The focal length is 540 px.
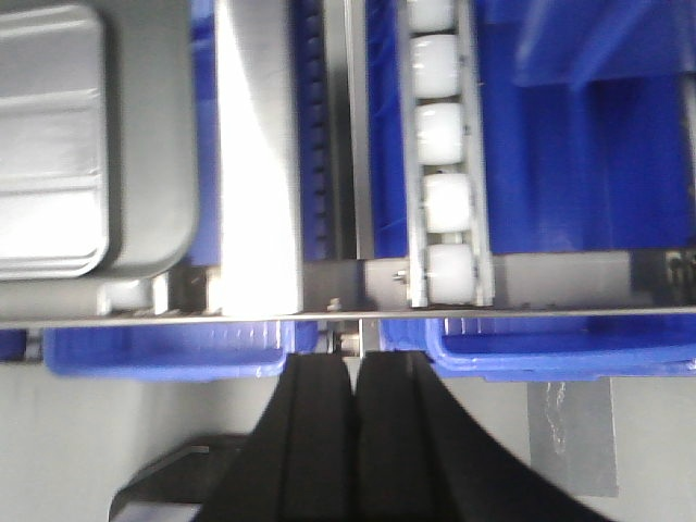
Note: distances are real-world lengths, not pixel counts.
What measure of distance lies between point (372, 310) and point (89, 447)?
860 mm

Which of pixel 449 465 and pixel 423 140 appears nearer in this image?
pixel 449 465

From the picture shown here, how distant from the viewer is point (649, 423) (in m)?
0.868

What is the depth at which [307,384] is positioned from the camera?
99 mm

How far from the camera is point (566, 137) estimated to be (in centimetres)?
72.8

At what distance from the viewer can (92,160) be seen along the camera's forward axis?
0.288 metres

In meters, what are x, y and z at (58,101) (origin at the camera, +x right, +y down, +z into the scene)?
(-0.159, -0.078, 0.298)

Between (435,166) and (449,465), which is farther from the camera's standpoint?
(435,166)

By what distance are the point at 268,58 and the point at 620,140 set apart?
23.28 inches

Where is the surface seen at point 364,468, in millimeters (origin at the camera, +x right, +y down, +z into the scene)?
(3, 33, 78)

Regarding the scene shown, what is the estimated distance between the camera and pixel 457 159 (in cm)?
27.6

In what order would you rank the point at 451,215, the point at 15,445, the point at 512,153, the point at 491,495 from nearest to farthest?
the point at 491,495 → the point at 451,215 → the point at 512,153 → the point at 15,445

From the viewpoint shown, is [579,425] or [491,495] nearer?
[491,495]

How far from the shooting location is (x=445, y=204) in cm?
27.3

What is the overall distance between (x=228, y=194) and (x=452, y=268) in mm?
119

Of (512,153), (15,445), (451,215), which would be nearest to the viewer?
(451,215)

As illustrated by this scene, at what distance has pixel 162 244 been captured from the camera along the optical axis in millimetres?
274

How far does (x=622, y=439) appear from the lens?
0.862 m

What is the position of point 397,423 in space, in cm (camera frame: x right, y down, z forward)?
(0.8, 2.9, 8.8)

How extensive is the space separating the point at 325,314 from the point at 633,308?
0.496ft

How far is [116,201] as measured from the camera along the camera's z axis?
0.283 metres

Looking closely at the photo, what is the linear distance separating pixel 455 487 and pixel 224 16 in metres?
0.274

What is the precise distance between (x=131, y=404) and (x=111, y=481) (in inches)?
5.93
